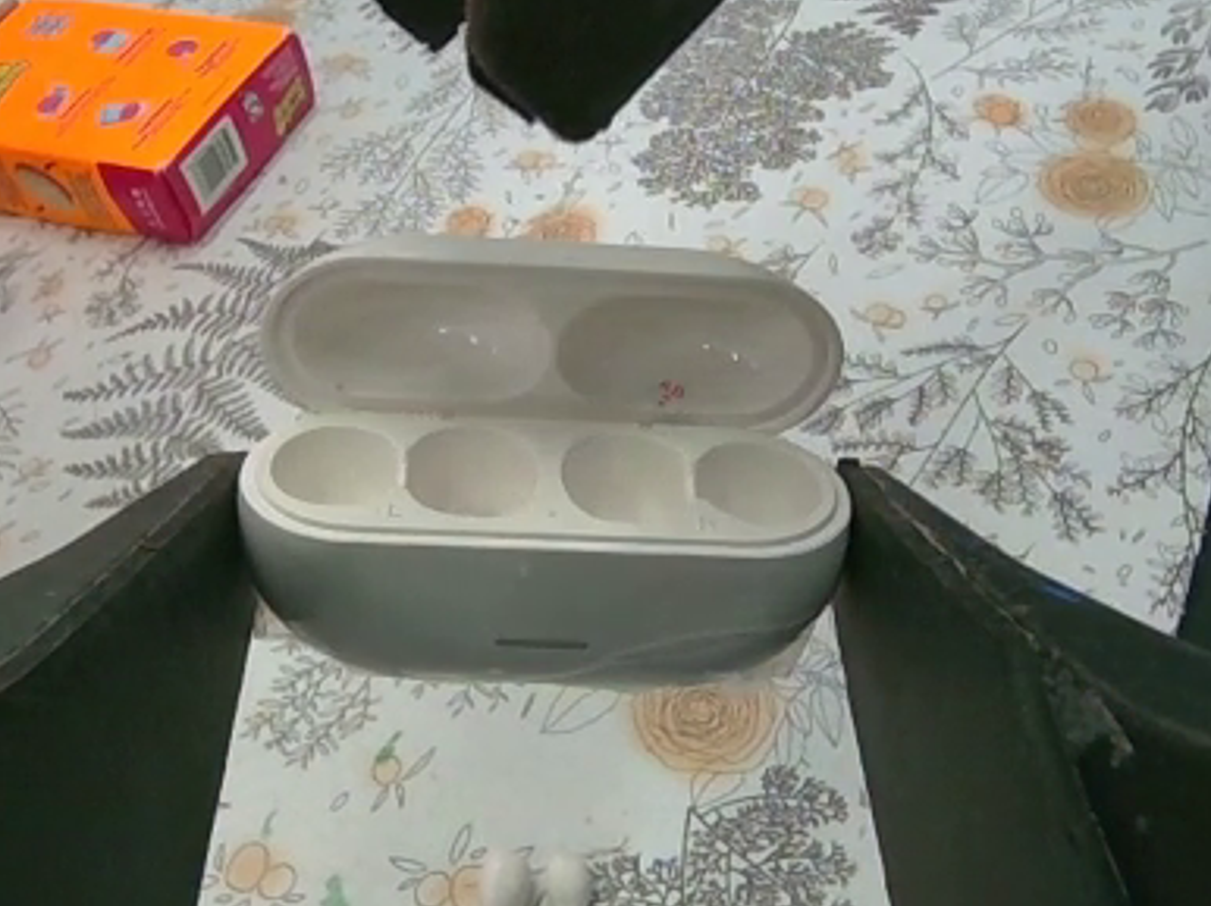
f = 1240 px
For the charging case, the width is 63 millimeters.
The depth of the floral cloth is 501 millimeters.
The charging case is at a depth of 133 millimeters.
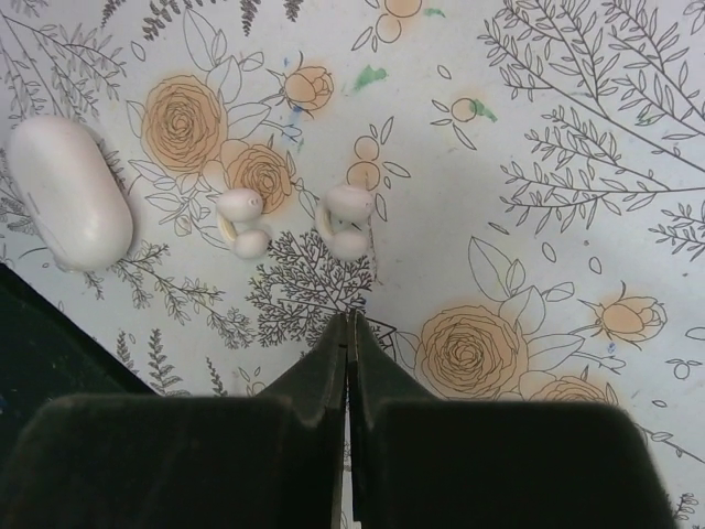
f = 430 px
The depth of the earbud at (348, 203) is 151 millimeters.
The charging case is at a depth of 171 millimeters.
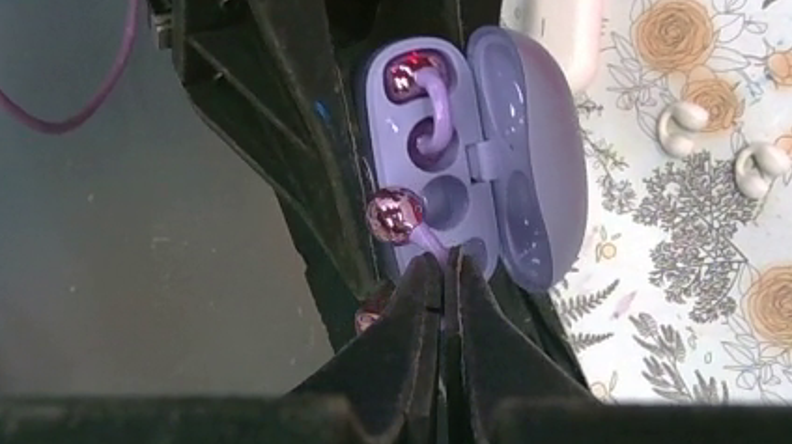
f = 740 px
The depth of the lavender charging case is 169 millimeters.
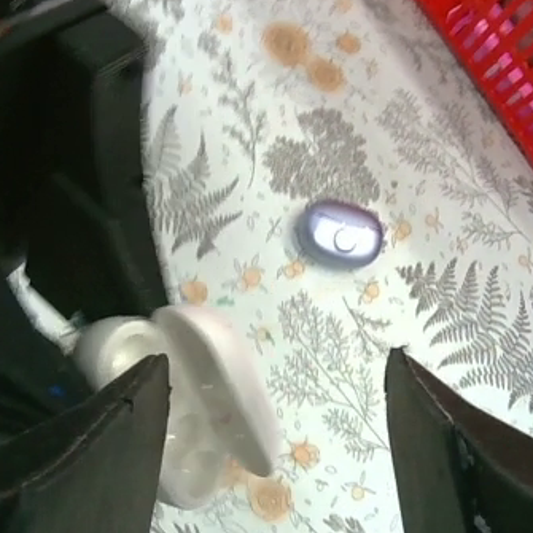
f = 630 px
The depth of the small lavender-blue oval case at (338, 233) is 454 millimeters.
